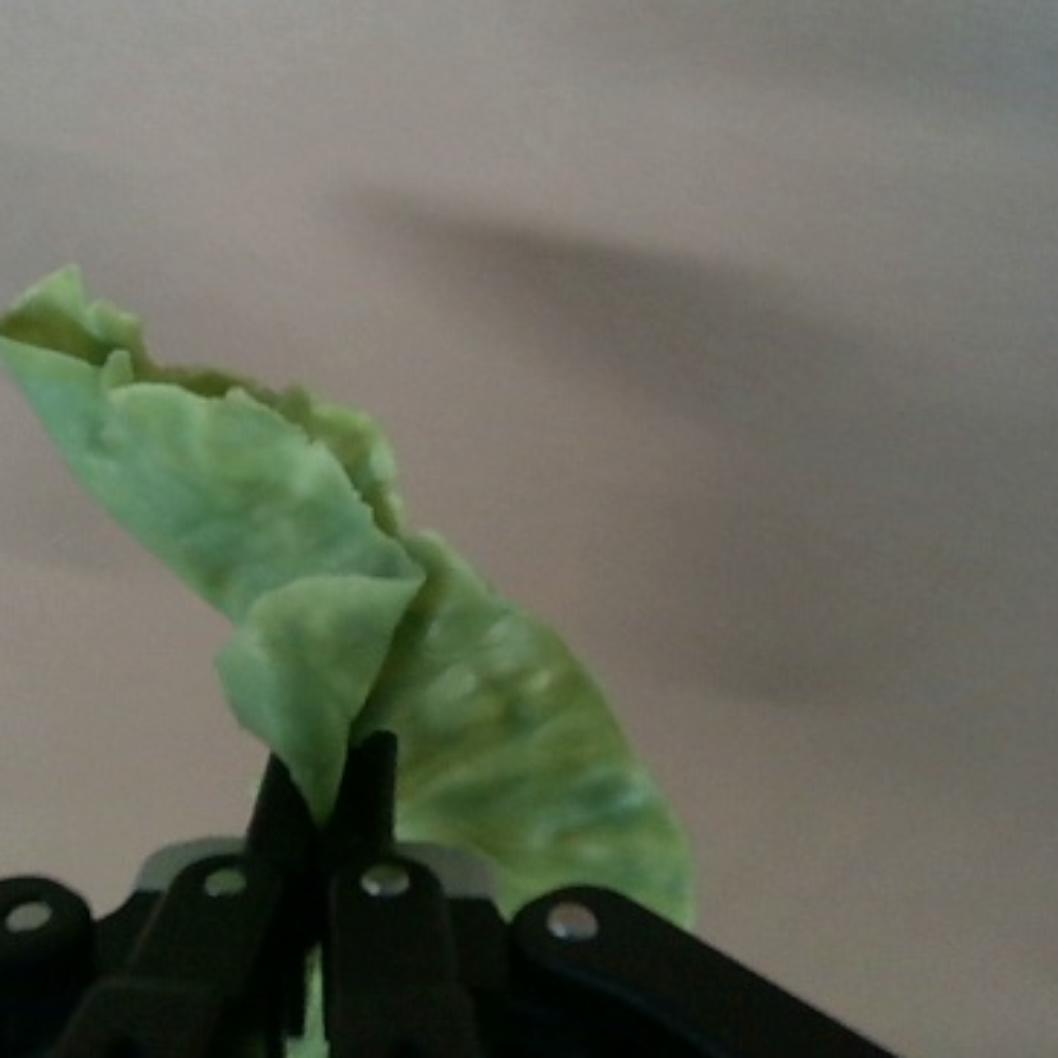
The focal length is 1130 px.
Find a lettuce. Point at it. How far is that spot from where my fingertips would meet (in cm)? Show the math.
Where the fingertips would meet: at (332, 828), depth ≈ 16.4 cm
Lettuce: at (262, 494), depth ≈ 14.7 cm
Ahead = object depth - fingertip depth = 14.7 - 16.4 = -1.7 cm
Right of the fingertips ≈ -0.8 cm
Down from the fingertips ≈ -5.0 cm
Straight-line distance = √(ahead² + right² + down²) = √((-1.7)² + (-0.8)² + (-5.0)²) = 5.3 cm
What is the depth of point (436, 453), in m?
0.305
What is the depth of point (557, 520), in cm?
30.9
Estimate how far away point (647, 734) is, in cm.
33.6
